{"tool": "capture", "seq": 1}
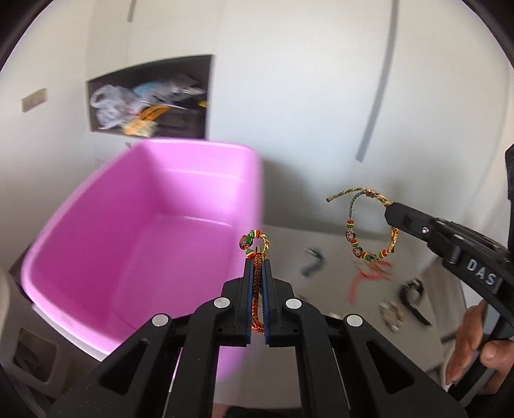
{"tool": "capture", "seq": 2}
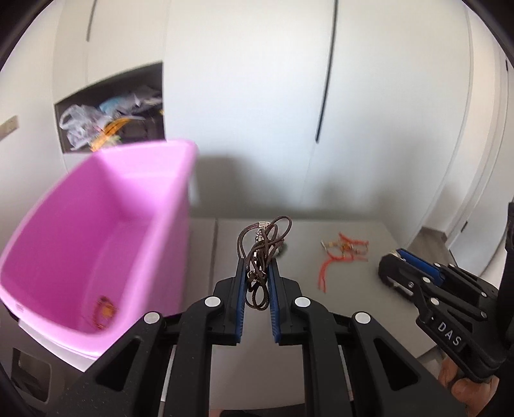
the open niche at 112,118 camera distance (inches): 28
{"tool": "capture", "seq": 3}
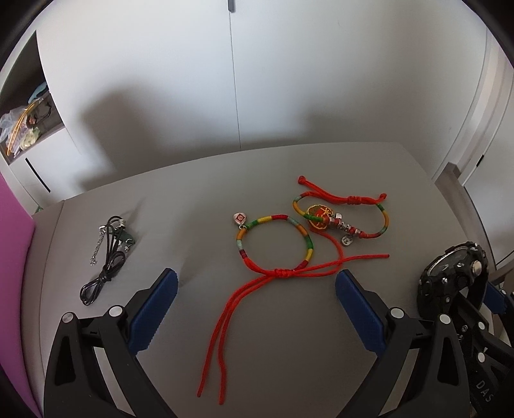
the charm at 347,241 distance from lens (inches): 5
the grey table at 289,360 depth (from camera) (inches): 3
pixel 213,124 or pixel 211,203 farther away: pixel 213,124
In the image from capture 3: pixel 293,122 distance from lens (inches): 13
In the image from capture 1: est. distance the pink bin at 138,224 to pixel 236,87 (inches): 19
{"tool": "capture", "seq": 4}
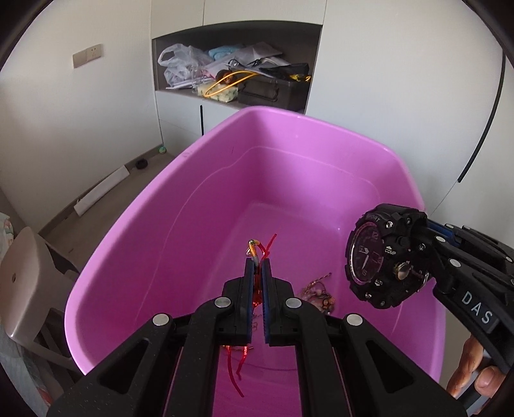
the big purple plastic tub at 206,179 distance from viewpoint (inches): 8
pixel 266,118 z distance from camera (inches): 10
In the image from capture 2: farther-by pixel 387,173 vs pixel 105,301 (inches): 11
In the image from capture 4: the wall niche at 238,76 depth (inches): 25
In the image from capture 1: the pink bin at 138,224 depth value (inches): 14
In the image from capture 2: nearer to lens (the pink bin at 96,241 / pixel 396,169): pink bin at 96,241
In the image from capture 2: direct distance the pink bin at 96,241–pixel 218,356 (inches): 13
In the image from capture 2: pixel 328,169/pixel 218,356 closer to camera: pixel 218,356
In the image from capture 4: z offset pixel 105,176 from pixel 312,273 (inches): 28
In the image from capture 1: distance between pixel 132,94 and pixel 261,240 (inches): 52
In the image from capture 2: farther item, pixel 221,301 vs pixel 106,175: pixel 106,175
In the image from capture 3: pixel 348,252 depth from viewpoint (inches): 5
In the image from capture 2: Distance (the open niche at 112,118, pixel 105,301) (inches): 36
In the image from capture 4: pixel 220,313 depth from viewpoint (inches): 3
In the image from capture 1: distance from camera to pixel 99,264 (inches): 9
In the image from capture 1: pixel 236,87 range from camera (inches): 20
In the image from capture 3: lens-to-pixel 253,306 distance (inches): 4
